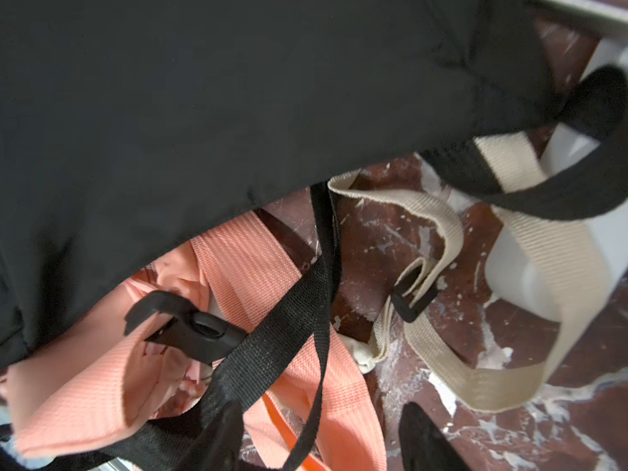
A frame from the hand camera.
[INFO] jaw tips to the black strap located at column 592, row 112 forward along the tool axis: 6.5 centimeters
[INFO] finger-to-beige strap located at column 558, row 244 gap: 11.0 centimeters
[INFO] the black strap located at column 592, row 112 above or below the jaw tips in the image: above
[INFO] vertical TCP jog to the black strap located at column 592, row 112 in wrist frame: 8.3 centimeters up
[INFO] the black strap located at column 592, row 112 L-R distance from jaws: 11.0 centimeters right
